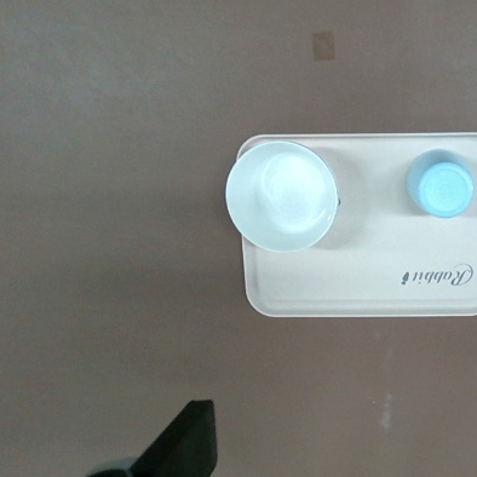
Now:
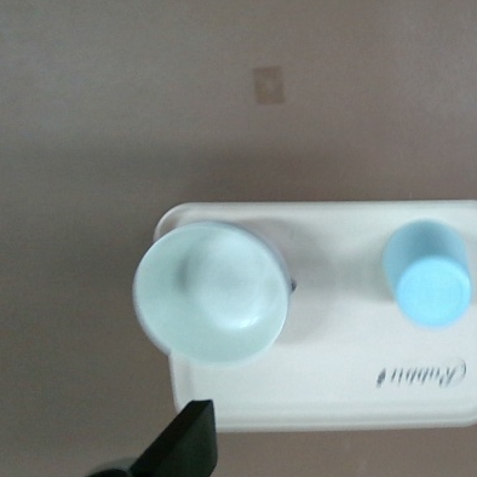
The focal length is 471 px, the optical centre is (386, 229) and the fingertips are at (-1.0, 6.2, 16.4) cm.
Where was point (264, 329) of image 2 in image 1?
[317, 228]
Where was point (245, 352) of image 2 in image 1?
[303, 244]
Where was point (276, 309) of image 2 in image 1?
[327, 211]
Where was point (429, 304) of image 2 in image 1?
[442, 200]
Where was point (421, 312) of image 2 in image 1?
[436, 207]
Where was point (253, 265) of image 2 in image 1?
[310, 181]
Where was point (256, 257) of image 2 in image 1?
[313, 172]
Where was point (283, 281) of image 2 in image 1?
[333, 190]
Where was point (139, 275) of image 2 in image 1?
[227, 184]
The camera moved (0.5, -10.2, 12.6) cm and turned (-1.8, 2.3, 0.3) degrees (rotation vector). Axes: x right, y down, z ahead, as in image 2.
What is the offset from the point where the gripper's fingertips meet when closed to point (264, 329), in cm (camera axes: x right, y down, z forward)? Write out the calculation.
In image 1: (317, 228)
Lens distortion: small
With the camera's turn undone = (317, 228) rotated by (1.8, -2.3, -0.3) degrees = (297, 214)
Disparity in y = 214 - 329 = -115 px
Pixels from centre = 214 - 229 = -15 px
Depth = (focal length × move down - pixels from centre × move ahead) / disparity = (471 × (-10.2) - (-15) × 12.6) / (-115) = (-4804.2 - (-189)) / (-115) = -4615.2 / (-115) = 40.1 cm
Right of the camera = (x - centre x) × depth / focal length = (264 - 386) × 40.1 / 471 = -10.4 cm
Down from the camera = (y - centre y) × depth / focal length = (329 - 229) × 40.1 / 471 = 8.5 cm
Offset = (right, down, depth) - fingertips = (-10.4, 8.5, 40.1) - (-1.0, 6.2, 16.4) = (-9.4, 2.3, 23.7) cm
Between the fingers? no
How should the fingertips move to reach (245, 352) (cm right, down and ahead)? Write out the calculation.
In image 1: (303, 244)
Lens distortion: small
With the camera's turn undone = (303, 244) rotated by (1.8, -2.3, -0.3) degrees = (283, 230)
Disparity in y = 230 - 352 = -122 px
Pixels from centre = 230 - 229 = 1 px
Depth = (focal length × move down - pixels from centre × move ahead) / disparity = (471 × (-10.2) - 1 × 12.6) / (-122) = (-4804.2 - 12.6) / (-122) = -4816.8 / (-122) = 39.5 cm
Right of the camera ≈ -11.9 cm
Down from the camera ≈ 10.4 cm
Offset = (right, down, depth) - fingertips = (-11.9, 10.4, 39.5) - (-1.0, 6.2, 16.4) = (-10.9, 4.2, 23.1) cm
Between the fingers? no
